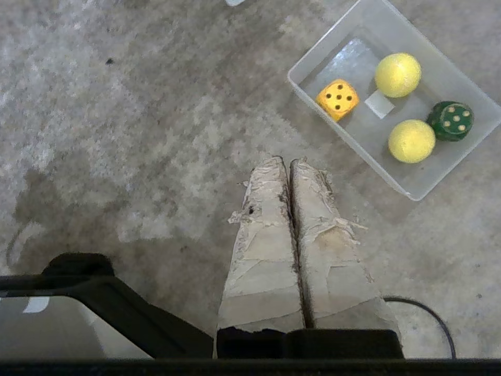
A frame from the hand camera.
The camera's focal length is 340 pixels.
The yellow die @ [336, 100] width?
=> About 0.053 metres across.
